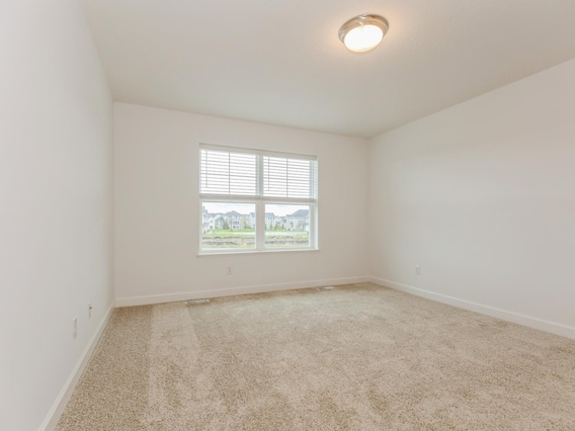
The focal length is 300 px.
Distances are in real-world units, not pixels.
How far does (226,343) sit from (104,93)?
8.89 feet

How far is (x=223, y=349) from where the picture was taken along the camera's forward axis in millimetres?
2439

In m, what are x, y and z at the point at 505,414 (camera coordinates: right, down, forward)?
(1.19, 1.08, 1.61)

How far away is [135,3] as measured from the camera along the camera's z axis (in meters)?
2.03

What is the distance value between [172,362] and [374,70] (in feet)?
10.1

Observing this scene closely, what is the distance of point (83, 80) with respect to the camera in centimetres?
217

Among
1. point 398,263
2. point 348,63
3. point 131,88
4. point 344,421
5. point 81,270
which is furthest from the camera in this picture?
point 398,263

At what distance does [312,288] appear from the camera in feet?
15.1

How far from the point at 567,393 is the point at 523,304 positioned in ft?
4.60

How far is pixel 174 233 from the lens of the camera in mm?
3929

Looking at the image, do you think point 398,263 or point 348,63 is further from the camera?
point 398,263

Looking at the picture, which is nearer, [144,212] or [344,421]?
[344,421]

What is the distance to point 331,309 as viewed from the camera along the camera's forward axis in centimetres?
356

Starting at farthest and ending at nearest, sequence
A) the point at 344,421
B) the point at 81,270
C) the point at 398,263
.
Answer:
the point at 398,263, the point at 81,270, the point at 344,421

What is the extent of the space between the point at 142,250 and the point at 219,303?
117 cm

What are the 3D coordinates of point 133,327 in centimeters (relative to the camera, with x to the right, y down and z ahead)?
(-150, 109, 292)

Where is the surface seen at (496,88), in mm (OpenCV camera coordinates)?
(2285, -1389, 3234)

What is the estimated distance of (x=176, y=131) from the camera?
3945mm

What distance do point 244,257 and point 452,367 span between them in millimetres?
2874

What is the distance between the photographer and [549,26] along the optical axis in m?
2.22

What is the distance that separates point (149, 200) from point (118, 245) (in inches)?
25.4

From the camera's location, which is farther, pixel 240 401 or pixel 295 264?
pixel 295 264

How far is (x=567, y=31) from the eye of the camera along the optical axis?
7.48ft
